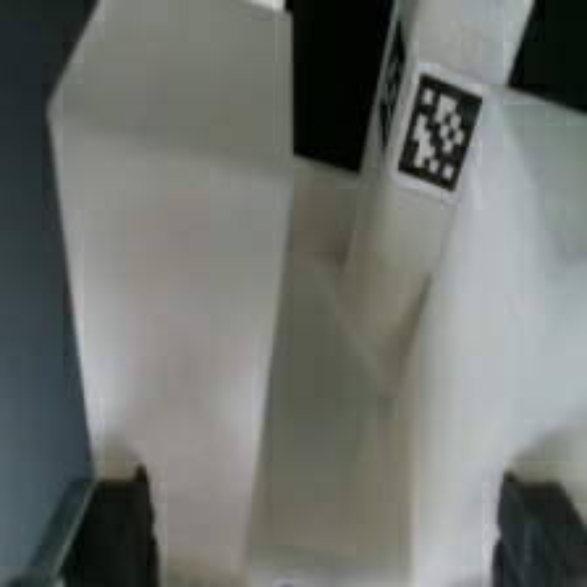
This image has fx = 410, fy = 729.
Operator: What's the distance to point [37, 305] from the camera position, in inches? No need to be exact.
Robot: 7 in.
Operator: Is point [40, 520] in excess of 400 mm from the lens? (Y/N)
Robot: N.
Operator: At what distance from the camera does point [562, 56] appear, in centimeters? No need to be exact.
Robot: 18 cm.
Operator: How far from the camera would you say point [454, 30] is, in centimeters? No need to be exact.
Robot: 11 cm.
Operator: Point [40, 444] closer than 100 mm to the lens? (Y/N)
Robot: N.
